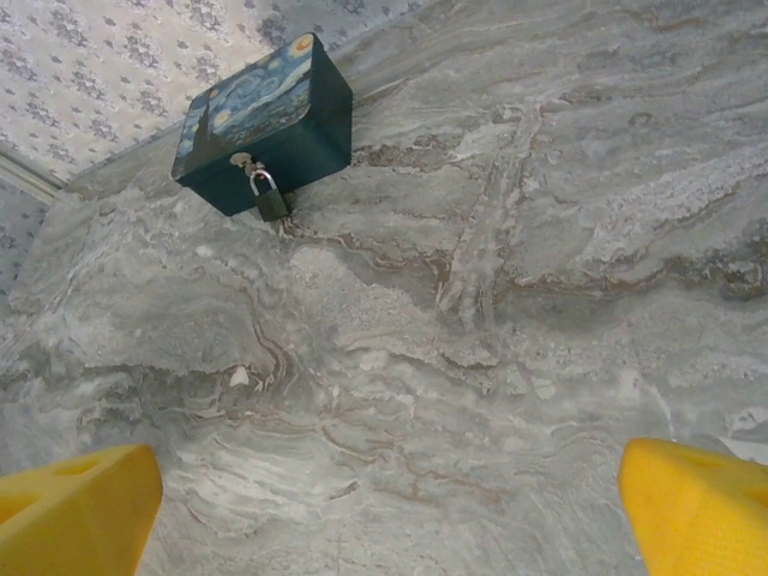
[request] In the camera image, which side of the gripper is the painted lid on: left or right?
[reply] left
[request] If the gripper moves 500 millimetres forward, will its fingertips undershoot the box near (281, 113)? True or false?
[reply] False
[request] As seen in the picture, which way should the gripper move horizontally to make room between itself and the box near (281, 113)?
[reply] right
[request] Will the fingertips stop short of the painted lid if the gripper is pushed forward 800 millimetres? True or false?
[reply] False
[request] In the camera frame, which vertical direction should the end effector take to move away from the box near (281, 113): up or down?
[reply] down
